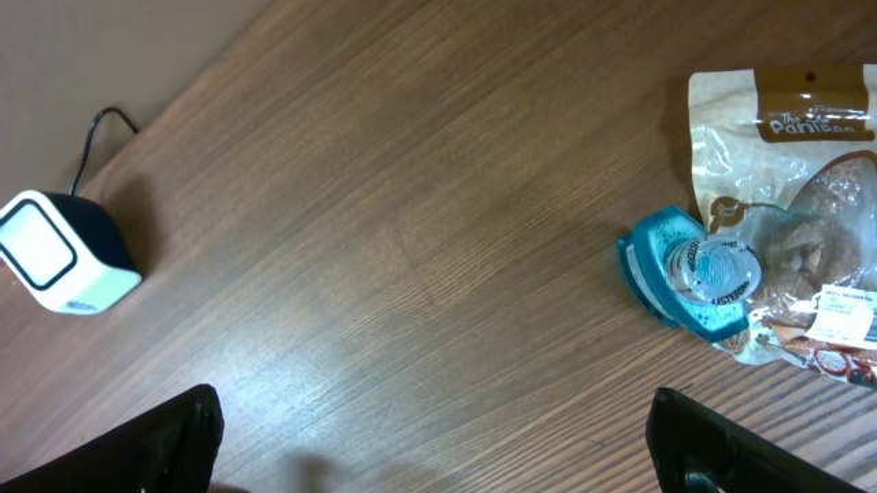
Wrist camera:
Using a camera frame where z increases straight out from the lens, is the z value of the bottle located at column 689, row 269 larger than that of the packet located at column 784, row 145?
Answer: no
Considering only the packet located at column 784, row 145 and the bottle located at column 689, row 269, is the packet located at column 784, row 145 in the foreground or the background?
Answer: the background
